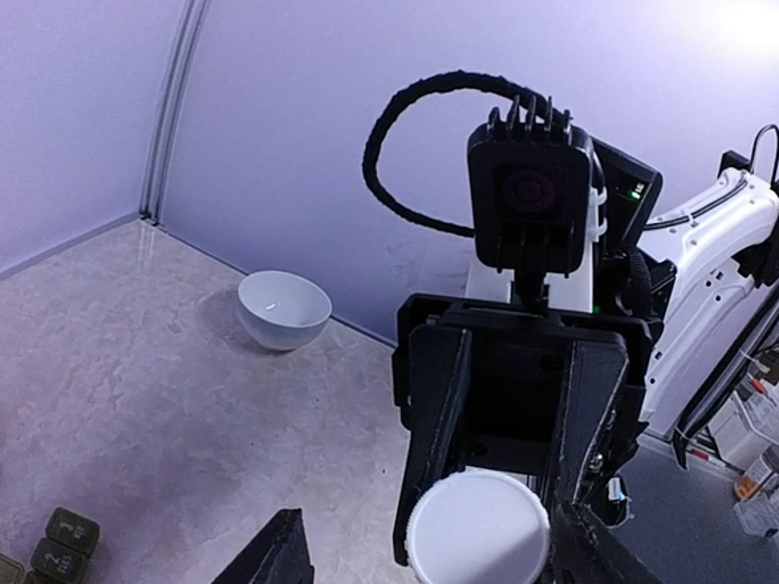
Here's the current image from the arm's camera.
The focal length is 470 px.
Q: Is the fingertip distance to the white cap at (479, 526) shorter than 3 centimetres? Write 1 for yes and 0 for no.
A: 1
